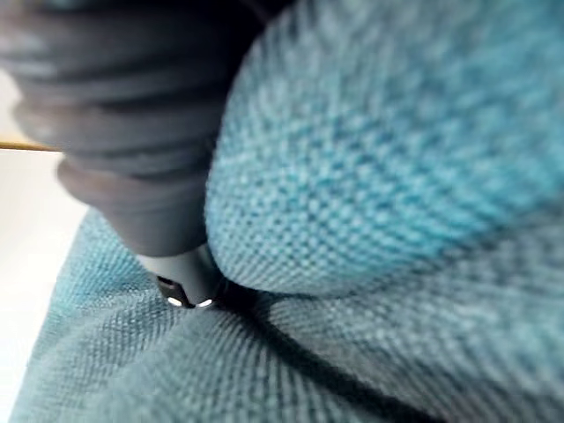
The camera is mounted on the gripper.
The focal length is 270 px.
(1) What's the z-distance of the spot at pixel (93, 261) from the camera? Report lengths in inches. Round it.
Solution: 4
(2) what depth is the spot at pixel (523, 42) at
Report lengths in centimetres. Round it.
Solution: 3
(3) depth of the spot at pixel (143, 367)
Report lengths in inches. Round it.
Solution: 3
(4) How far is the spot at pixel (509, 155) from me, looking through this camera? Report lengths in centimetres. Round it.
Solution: 3
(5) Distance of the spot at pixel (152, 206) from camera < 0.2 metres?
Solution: Yep.
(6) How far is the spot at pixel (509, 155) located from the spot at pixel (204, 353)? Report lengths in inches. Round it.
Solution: 3
